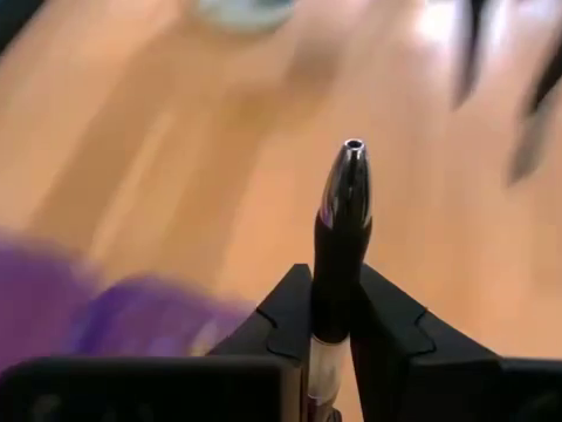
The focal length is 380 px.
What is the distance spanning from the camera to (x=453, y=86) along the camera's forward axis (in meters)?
0.408

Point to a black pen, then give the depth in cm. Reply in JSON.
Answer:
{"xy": [341, 235], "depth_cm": 7.8}

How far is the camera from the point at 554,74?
8.93 inches

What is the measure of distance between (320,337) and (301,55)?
1.174ft

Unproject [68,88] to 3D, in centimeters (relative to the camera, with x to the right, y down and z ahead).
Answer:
(-18.8, -10.8, 33.3)

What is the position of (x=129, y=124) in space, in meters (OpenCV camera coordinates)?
(-0.131, -0.074, 0.325)

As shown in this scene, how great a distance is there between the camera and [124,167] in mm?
307

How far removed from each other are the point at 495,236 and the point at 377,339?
0.309 metres

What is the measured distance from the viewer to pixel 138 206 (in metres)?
0.294

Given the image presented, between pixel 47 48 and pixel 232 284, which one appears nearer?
pixel 232 284

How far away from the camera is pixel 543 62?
1.476 feet

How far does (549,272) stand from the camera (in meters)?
0.323

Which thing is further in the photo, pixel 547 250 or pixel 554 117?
pixel 554 117

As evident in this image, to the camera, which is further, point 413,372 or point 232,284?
point 232,284

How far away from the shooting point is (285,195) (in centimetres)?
31.8

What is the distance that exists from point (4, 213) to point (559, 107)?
1.781 feet

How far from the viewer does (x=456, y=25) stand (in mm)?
454

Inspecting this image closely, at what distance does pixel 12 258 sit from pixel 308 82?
0.961 ft
